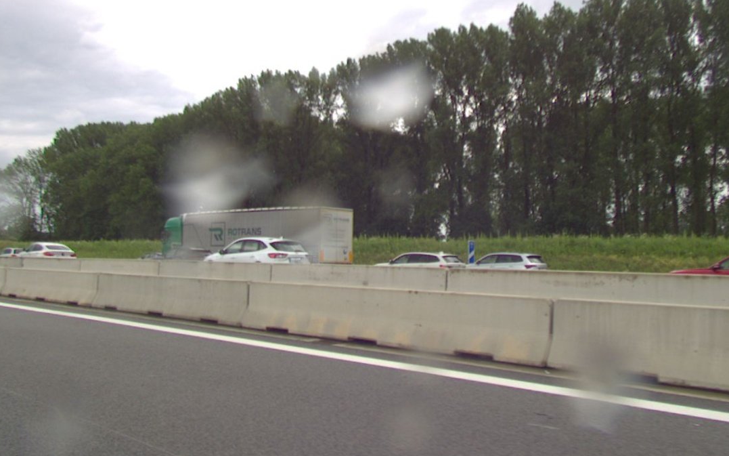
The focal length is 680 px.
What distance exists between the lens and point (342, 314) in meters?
10.6

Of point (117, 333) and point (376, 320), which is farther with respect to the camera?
point (117, 333)

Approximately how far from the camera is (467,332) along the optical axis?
8.91 metres

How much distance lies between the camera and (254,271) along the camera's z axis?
1923cm

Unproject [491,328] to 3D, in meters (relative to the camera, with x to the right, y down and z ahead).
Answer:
(1.63, 1.25, 8.68)

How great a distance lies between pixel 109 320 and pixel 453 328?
7.51 m

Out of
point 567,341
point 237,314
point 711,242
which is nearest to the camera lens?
point 567,341

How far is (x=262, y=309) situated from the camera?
1187cm

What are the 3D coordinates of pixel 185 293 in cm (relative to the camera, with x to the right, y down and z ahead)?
(-361, 127, 1364)

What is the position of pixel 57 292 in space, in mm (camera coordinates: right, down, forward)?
(-8104, 1650, 17779)

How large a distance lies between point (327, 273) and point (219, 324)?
5.04 meters

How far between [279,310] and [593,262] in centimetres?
4013

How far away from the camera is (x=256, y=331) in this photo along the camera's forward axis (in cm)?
1178

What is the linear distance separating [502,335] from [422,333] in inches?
48.9

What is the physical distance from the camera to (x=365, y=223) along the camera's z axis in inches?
1481

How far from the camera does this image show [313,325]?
1087 cm

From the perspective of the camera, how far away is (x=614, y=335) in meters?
7.59

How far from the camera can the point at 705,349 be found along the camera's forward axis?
22.7 ft

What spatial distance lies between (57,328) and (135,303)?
2.73 metres

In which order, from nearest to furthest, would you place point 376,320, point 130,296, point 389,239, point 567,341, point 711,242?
point 567,341
point 376,320
point 130,296
point 711,242
point 389,239

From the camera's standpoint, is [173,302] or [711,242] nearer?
[173,302]

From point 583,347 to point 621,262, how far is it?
4164cm

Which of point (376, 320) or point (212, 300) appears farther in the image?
point (212, 300)
